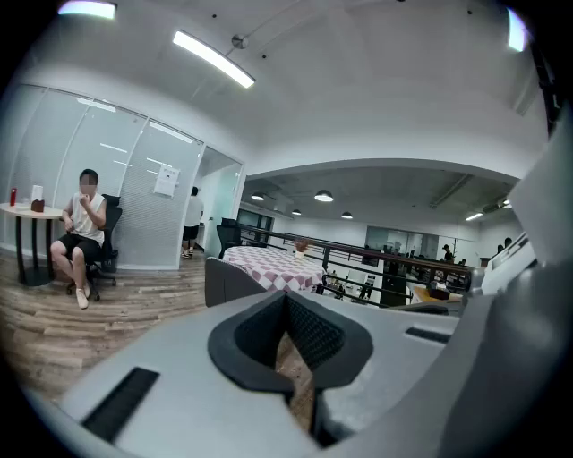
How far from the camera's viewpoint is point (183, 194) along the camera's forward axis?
1975mm

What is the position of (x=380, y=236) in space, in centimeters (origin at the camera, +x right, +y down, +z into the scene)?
(491.6, 51.5, 614.6)

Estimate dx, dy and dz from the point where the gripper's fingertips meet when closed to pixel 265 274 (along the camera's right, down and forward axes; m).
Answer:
(-0.143, 0.266, 0.763)

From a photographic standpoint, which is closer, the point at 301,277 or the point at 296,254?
the point at 301,277

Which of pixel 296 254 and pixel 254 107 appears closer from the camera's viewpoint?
pixel 296 254

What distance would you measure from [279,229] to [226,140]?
622.8cm

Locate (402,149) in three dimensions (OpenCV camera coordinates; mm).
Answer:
(1440, -951, 1226)

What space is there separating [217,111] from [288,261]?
308.8 centimetres

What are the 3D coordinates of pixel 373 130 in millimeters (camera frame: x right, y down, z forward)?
(1225, -1346, 1448)

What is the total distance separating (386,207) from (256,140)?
5.947 meters

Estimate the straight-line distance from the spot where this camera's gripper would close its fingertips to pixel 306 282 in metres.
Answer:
0.951

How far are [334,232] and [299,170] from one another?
513.9 centimetres

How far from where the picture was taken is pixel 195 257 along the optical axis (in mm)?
2912

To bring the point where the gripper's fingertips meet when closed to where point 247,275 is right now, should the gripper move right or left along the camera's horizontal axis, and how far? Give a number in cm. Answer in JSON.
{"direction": "left", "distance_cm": 19.9}

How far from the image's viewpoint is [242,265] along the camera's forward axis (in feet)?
3.036

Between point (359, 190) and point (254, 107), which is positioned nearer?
point (254, 107)

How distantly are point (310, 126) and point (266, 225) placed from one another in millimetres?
5932

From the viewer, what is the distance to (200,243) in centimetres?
379.3

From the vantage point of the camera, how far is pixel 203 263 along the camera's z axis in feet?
8.801

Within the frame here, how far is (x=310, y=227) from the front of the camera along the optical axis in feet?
24.336

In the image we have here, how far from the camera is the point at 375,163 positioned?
1517mm

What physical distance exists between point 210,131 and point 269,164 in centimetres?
134.0

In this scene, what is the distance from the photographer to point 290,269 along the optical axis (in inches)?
40.81

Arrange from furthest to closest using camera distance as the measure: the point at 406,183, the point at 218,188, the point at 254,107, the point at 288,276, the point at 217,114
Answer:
the point at 406,183 > the point at 218,188 > the point at 254,107 > the point at 217,114 > the point at 288,276

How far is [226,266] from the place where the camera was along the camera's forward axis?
66.4 cm

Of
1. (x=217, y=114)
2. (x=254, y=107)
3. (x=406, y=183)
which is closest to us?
(x=217, y=114)

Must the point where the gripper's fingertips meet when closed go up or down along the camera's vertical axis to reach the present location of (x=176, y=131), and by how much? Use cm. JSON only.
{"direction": "up", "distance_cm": 166.5}
